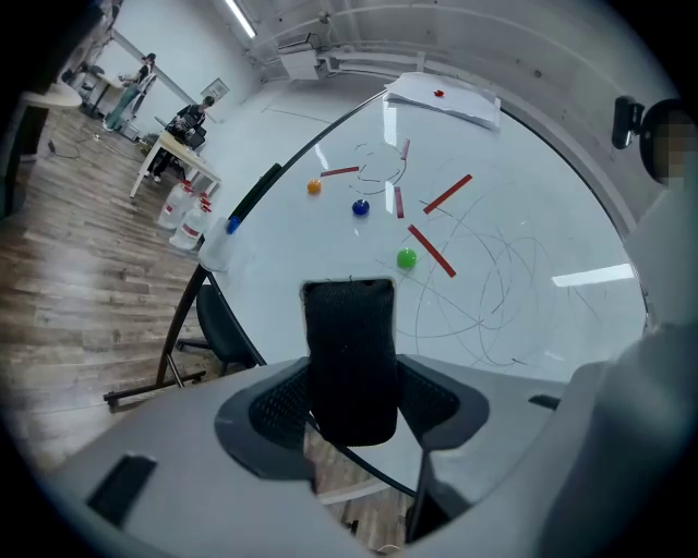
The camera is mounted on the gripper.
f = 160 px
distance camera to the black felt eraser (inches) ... 3.6
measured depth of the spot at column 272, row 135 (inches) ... 69.6
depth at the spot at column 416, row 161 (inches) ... 10.5
